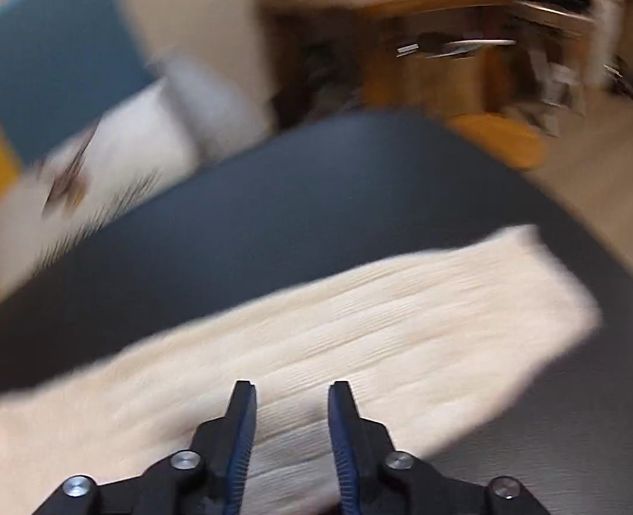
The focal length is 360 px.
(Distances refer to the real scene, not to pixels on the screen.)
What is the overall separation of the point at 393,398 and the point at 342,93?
3.053 feet

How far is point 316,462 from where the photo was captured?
14.6 centimetres

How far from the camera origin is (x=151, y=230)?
0.283 m

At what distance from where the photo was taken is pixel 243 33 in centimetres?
93.9

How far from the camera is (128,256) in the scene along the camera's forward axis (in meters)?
0.269

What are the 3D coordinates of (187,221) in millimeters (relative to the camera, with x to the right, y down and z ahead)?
(-104, -30, 279)

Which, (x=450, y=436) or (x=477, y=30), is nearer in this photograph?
(x=450, y=436)

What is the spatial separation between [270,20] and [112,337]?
103.0 centimetres

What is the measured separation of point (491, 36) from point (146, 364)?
105.3 cm

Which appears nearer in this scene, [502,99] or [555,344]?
[555,344]

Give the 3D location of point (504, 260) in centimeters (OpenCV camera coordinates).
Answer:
(11.9, -0.1, 20.9)

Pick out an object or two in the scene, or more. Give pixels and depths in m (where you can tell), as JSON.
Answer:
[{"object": "cluttered wooden desk", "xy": [446, 14]}, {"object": "dark table", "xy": [329, 190], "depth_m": 0.275}]

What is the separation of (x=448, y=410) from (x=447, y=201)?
5.91 inches

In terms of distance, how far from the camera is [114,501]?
2.32 inches

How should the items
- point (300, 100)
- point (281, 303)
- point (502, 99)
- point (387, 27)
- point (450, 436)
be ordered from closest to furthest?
point (450, 436) → point (281, 303) → point (387, 27) → point (502, 99) → point (300, 100)

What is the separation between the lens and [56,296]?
0.260 metres

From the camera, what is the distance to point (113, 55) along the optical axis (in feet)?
1.931

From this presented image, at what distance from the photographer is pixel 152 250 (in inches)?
10.49
